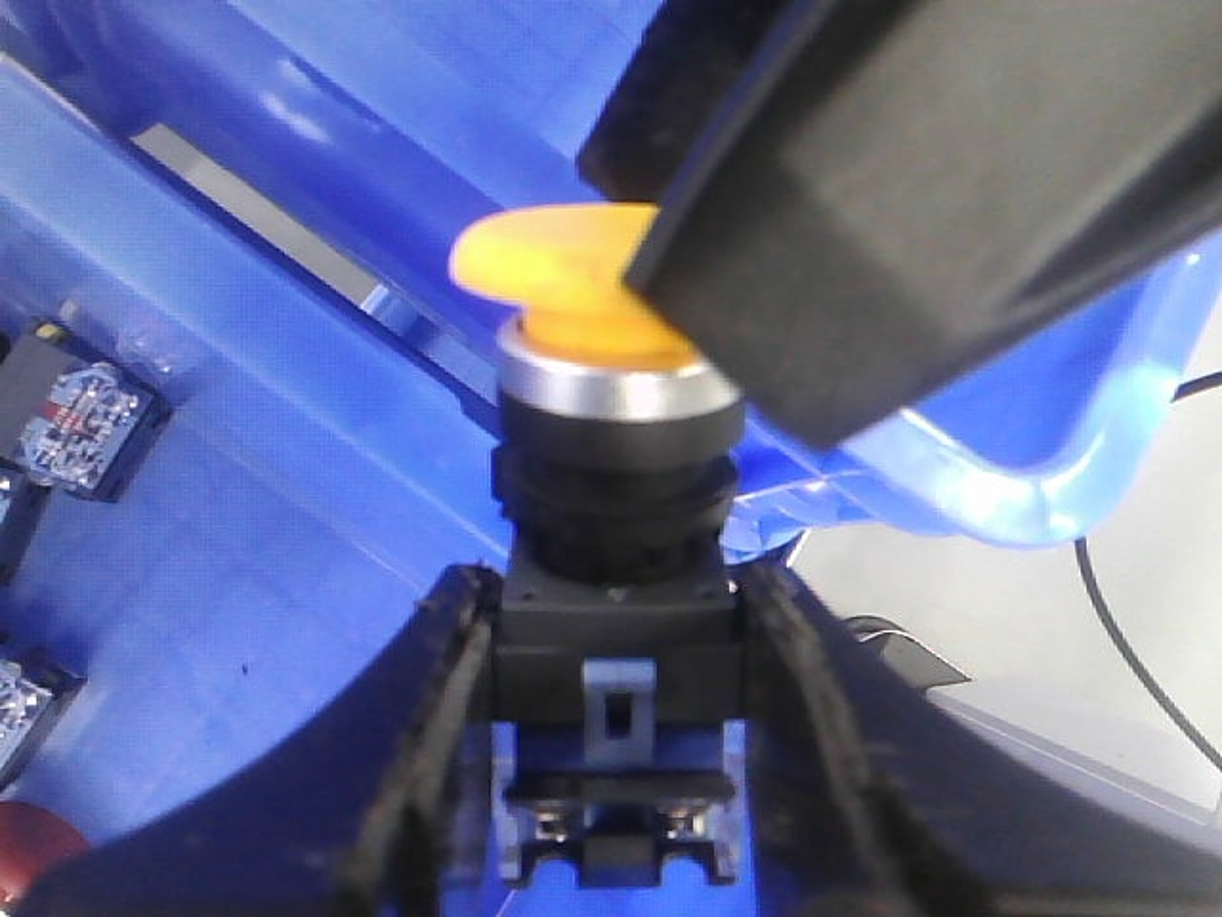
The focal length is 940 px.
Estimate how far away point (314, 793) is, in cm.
7.1
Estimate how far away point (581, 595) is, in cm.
11.4
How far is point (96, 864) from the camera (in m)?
0.061
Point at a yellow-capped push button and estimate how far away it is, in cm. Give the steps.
Location: (554, 262)
Edge pixels: (574, 205), (574, 362)
Size in pixels = 362 - 205 = 157 px
Actual size ≈ 1.9 cm
Depth = focal length * actual size / size in pixels = 940 * 1.9 / 157 = 11.4 cm
